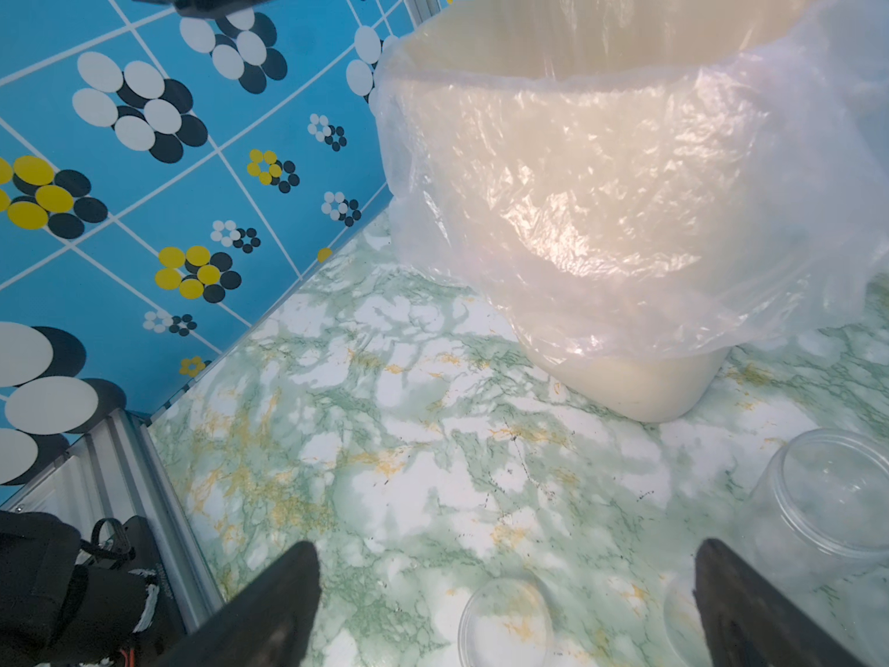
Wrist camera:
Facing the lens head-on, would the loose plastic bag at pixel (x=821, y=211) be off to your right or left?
left

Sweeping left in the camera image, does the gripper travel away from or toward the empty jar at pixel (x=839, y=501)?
away from

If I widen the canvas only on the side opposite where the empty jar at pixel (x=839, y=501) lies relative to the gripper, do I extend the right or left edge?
left

